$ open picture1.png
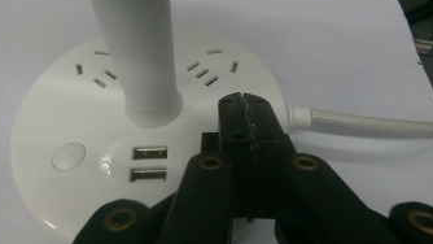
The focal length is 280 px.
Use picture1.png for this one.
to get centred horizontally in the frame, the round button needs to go right.
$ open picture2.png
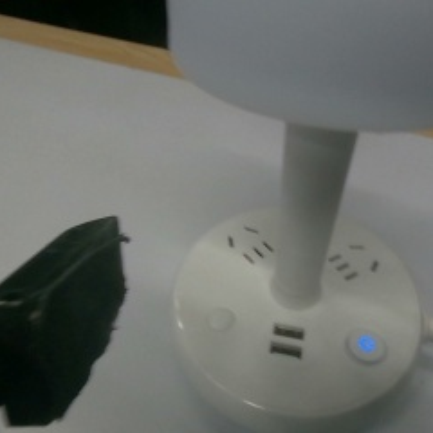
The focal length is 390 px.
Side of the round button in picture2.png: right.
